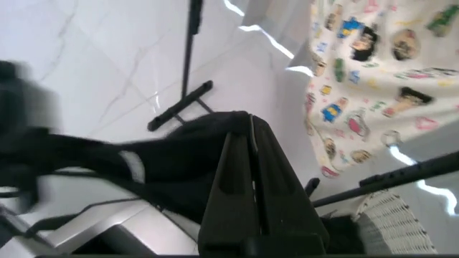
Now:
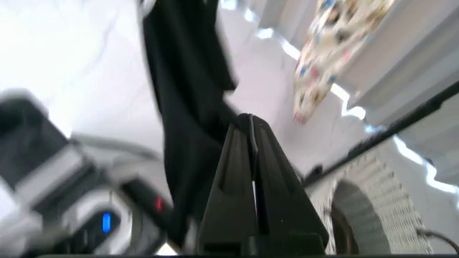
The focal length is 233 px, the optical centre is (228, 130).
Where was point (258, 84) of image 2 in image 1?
[246, 88]
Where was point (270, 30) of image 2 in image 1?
[256, 27]
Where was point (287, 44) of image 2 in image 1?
[275, 42]
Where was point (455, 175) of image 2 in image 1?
[446, 180]
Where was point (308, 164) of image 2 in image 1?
[303, 178]
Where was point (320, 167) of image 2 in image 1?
[316, 181]
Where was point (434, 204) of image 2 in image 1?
[426, 209]
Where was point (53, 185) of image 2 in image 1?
out of view
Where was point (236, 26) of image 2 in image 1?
[217, 21]
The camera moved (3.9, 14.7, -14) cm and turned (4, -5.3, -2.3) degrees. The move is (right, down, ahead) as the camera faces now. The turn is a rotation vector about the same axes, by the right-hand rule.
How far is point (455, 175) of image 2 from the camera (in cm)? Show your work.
In image 1: (446, 180)
Lens distortion: too large to triangulate
Depth: about 120.5 cm
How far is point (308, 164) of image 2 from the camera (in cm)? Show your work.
In image 1: (303, 178)
Lens distortion: small
With the camera's turn undone = (303, 178) rotated by (-4, 5.3, 2.3) degrees = (327, 201)
Shift in y = 201 - 164 = 37 px
Pixels from centre = 201 - 130 = 71 px
Depth = (focal length * move down - pixels from centre * move ahead) / shift = (233 * 14.7 - 71 * (-14)) / 37 = (3425.1 - (-994)) / 37 = 4419.1 / 37 = 119.4 cm
